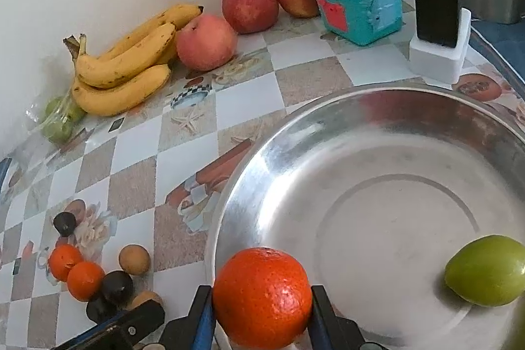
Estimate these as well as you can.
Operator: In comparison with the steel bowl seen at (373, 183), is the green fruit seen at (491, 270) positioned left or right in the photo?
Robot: Right
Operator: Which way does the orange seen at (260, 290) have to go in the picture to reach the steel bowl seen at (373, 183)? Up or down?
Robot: Up
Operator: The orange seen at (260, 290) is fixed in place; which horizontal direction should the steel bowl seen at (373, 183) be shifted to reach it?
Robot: Left
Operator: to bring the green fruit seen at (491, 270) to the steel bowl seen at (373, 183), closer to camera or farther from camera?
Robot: Farther
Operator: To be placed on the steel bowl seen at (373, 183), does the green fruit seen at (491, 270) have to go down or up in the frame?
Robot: Up
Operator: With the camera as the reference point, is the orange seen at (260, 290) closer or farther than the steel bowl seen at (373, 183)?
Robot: Closer
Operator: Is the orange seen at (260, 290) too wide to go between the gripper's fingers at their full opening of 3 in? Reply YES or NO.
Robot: NO
